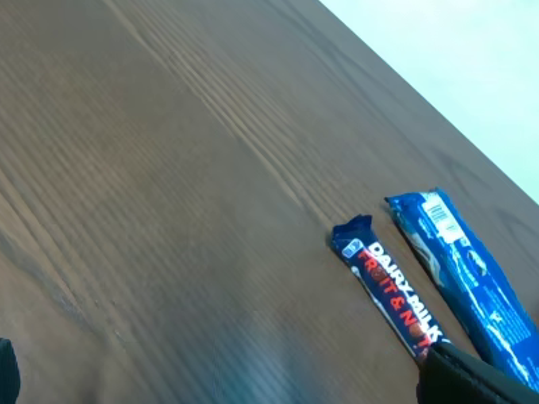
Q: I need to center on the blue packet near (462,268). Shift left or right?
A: right
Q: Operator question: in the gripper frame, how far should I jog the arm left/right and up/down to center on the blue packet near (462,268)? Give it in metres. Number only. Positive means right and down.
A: [0.187, 0.113]
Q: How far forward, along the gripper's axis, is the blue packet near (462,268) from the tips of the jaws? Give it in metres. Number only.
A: 0.206
